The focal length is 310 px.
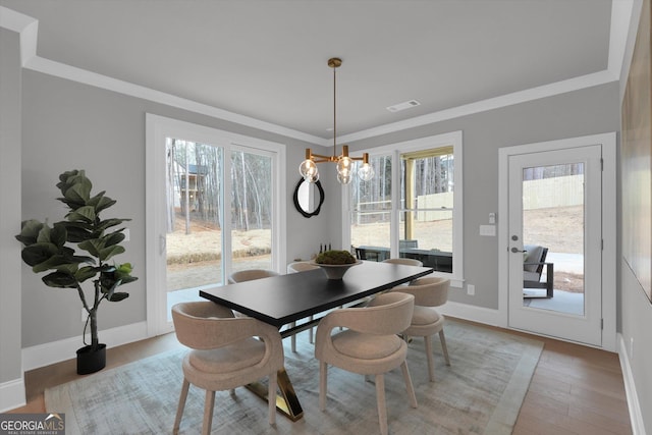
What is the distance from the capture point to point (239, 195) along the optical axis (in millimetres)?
4371

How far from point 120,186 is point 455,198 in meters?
3.93

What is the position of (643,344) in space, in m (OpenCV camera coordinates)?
(1.75, 0.70, 1.70)

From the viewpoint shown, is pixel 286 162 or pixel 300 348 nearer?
pixel 300 348

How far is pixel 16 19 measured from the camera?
2.13m

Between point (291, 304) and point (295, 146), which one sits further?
point (295, 146)

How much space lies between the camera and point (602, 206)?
119 inches

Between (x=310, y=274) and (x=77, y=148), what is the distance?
2532 mm

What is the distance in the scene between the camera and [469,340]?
3240 mm

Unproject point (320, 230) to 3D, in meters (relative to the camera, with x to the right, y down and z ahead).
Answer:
(-0.10, 0.23, 5.47)

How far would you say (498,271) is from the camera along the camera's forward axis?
3.68 metres

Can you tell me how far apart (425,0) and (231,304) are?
7.57ft

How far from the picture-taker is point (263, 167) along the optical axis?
473 cm

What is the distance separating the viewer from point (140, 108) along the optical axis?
335 cm

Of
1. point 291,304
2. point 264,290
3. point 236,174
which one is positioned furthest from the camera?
point 236,174

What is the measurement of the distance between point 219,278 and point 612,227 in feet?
14.3

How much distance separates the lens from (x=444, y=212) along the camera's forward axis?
4211 mm

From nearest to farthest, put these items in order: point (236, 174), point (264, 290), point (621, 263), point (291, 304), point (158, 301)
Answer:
point (291, 304)
point (264, 290)
point (621, 263)
point (158, 301)
point (236, 174)

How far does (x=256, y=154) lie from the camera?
4.62m

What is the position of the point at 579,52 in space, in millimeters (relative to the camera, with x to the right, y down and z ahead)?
(2166, -1412, 2648)

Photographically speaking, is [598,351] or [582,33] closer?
[582,33]

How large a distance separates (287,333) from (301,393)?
467 mm

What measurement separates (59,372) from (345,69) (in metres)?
3.68
